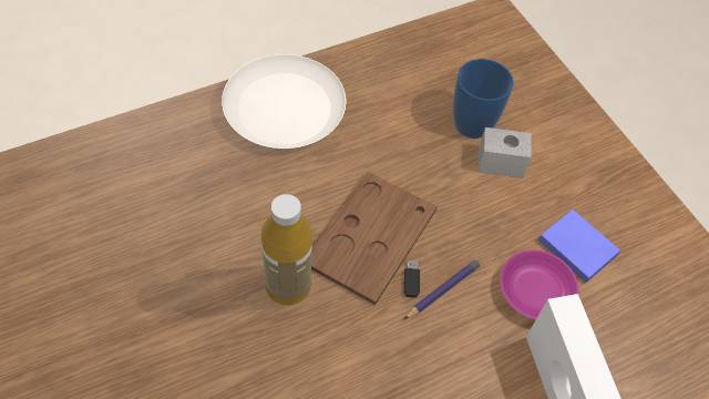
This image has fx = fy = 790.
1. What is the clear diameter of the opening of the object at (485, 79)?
approximately 6.8 cm
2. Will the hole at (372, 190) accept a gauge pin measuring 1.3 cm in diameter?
yep
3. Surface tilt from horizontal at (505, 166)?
approximately 90°
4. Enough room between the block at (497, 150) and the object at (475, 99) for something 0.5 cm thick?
yep
